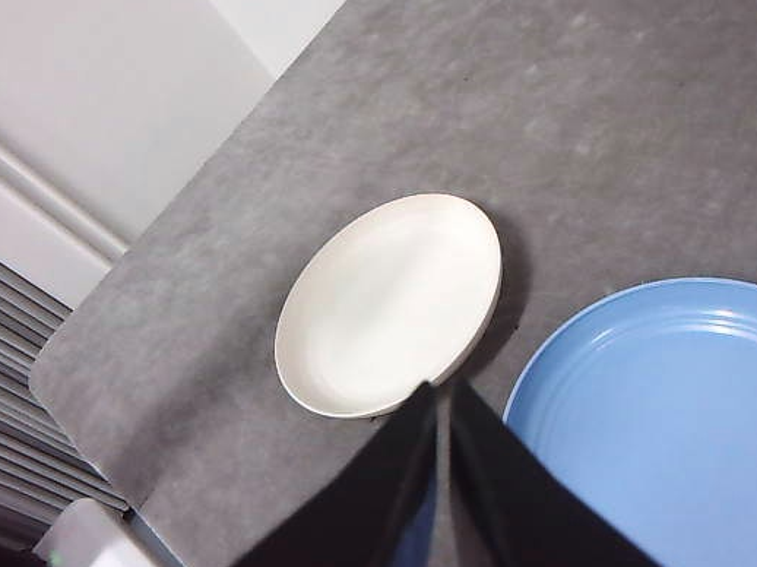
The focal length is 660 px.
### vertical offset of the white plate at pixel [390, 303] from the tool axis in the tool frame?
down: 16.2 centimeters

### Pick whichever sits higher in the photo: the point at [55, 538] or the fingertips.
the fingertips

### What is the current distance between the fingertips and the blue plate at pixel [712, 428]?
~28.1 centimeters

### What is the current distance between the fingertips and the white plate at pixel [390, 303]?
~40.2 centimeters

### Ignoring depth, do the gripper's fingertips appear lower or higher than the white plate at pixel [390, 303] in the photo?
lower

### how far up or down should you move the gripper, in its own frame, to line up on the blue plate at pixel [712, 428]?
down: 14.8 centimeters

